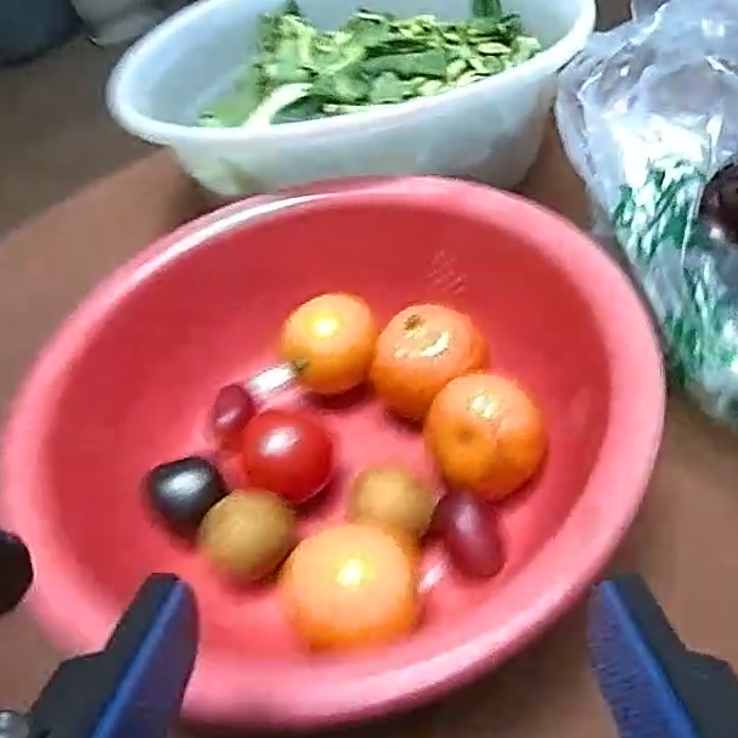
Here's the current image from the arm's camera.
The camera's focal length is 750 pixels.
**Question:** Pulling the red bowl located at [120, 393] to centre it in the picture: is the leading edge its left or right side?
**Answer:** Right

**Question:** Suppose the red bowl located at [120, 393] and a cup placed at the exact middle of the image trade positions. Which way does the cup travel, right or left?
**Answer:** Left

